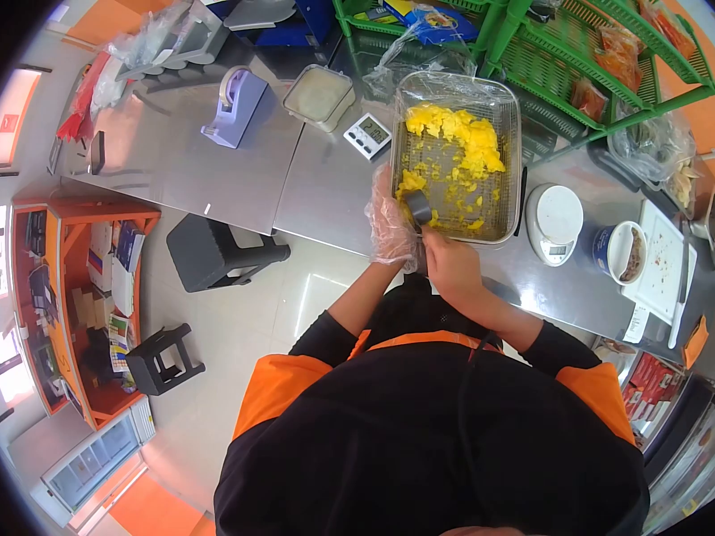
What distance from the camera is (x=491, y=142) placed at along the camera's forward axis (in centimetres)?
39.4

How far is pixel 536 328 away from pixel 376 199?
0.288 meters

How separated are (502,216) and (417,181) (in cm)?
15.6

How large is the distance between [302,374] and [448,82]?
19.46 inches

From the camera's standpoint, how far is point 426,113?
39.2cm

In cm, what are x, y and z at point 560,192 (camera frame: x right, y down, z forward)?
(36.0, -14.2, 38.3)

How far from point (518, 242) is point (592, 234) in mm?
189

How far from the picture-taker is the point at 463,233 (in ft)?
1.453

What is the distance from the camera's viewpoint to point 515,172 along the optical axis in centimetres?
37.7

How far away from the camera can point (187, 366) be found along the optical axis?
154.3 centimetres

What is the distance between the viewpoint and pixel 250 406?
0.283 meters

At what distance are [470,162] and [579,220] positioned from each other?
23.8cm

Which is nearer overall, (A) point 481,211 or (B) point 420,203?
(B) point 420,203

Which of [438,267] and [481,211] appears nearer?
[438,267]

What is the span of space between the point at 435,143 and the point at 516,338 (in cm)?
34.5

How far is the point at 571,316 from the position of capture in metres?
0.449

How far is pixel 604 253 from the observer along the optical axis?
369mm

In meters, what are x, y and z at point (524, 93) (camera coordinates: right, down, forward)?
(0.333, -0.371, 0.408)

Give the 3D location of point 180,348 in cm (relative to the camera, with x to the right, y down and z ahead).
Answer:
(-119.5, 51.2, 150.7)

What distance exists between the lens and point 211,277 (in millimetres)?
1002
